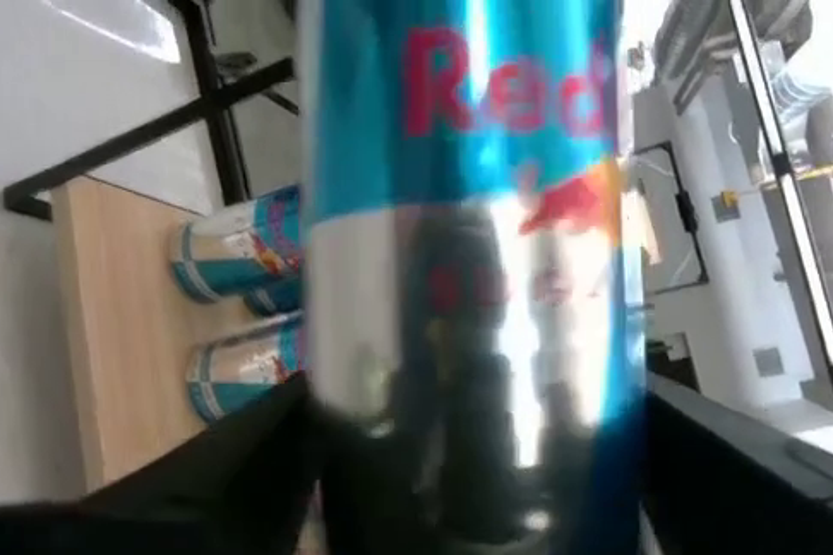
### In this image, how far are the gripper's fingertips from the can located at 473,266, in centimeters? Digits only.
4.2

